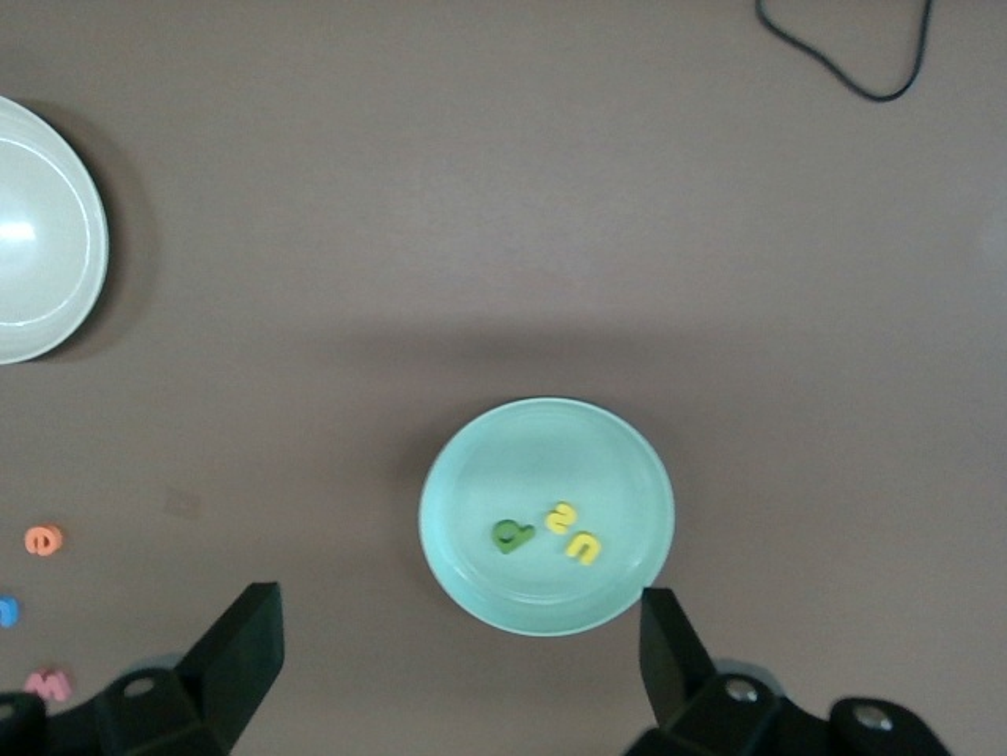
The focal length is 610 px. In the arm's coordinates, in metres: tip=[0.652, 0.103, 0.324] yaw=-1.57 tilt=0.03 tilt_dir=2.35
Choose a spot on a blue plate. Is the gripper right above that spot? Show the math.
Blue plate: pixel (546, 504)
Going straight down, the gripper lands at: (499, 398)
Gap right in the image ~ 0.038 m
Gap up in the image ~ -0.088 m
Image right, in the arm's axes = (cos(yaw), sin(yaw)) = (cos(-1.57), sin(-1.57)) = (0.001, -1.000)
Image up, in the arm's axes = (-sin(yaw), cos(yaw)) = (1.000, 0.001)
Move = gap right * image right + gap up * image up = 0.038 * (0.001, -1.000) + (-0.088) * (1.000, 0.001) = (-0.088, -0.038) m
Goal = tip + move = (0.652, 0.103) + (-0.088, -0.038) = (0.564, 0.065) m
Length of the move = sqrt((-0.088)**2 + (-0.038)**2) = 0.096 m
Lined up (within 0.02 m)? 0.096 >= 0.02, so no
